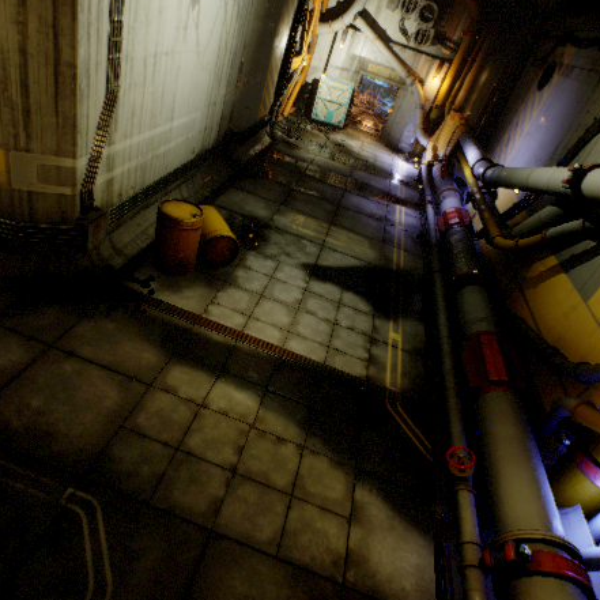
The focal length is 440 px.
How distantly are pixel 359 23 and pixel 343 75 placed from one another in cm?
215

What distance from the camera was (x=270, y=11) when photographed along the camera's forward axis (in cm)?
1199

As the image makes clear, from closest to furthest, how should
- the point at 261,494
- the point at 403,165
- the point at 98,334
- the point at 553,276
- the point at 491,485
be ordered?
the point at 261,494, the point at 491,485, the point at 98,334, the point at 553,276, the point at 403,165

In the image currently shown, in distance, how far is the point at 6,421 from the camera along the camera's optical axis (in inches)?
191

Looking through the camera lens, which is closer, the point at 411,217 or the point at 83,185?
the point at 83,185

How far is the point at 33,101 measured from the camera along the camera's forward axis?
540 cm

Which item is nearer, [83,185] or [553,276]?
[83,185]

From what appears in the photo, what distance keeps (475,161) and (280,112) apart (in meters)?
8.96

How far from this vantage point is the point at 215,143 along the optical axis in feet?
38.0

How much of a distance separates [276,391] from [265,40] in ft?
35.3

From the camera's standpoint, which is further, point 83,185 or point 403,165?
point 403,165

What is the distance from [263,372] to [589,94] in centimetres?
1003

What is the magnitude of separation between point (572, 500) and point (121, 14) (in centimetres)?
896

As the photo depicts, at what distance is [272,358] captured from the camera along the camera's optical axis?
23.2 ft

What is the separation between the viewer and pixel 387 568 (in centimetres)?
490

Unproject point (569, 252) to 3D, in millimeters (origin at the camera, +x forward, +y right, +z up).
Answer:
(8678, 5185, 918)

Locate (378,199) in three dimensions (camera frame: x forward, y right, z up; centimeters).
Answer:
(1497, 265, 342)

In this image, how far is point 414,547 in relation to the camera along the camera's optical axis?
5.21 meters

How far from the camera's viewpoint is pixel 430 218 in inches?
552

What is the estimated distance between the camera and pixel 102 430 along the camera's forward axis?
5.13 m

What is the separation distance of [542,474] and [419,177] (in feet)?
48.6

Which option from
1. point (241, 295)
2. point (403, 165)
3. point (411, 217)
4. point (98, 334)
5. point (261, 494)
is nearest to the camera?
point (261, 494)

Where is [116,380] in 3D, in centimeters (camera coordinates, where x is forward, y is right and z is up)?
(577, -249, -109)
